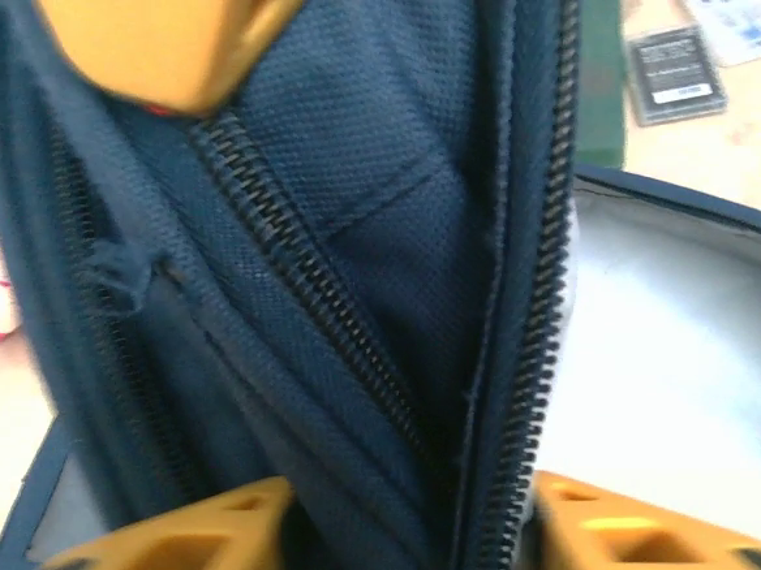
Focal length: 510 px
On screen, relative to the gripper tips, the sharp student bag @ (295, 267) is higher.
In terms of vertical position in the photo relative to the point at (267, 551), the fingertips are further up.
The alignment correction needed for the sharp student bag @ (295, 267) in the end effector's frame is 1.5 cm to the left and 4.8 cm up.
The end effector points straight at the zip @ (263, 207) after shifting 1.8 cm to the left and 5.6 cm up.
